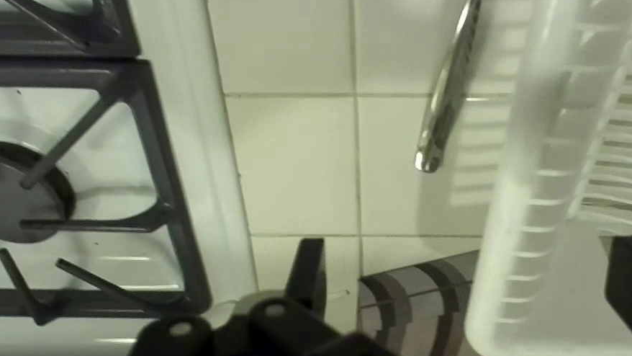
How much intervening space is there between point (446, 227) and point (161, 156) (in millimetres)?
204

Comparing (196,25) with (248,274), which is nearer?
(196,25)

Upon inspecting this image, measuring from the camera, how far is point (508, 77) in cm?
31.0

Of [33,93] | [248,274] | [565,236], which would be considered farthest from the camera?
[248,274]

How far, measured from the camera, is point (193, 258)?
1.378ft

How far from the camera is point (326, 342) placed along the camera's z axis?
0.320 feet

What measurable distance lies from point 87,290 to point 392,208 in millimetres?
271

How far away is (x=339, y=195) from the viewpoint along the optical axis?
37.0 centimetres

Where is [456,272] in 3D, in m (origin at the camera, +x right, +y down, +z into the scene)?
(0.101, 0.068, 0.371)

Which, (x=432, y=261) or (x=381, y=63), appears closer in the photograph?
(x=381, y=63)

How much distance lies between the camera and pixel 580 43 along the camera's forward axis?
17.8 centimetres

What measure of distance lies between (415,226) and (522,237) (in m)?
0.153

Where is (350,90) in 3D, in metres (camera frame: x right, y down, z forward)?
(0.022, -0.054, 0.325)

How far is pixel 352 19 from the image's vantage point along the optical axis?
300 millimetres

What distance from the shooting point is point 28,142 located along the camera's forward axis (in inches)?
16.03

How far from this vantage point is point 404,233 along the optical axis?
383 millimetres

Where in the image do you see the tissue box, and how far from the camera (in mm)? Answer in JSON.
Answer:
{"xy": [420, 306], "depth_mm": 358}

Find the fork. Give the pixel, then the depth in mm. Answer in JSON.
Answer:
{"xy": [451, 86], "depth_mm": 312}

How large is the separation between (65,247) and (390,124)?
0.280 m

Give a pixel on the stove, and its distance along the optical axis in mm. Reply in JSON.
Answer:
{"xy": [191, 109], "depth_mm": 349}
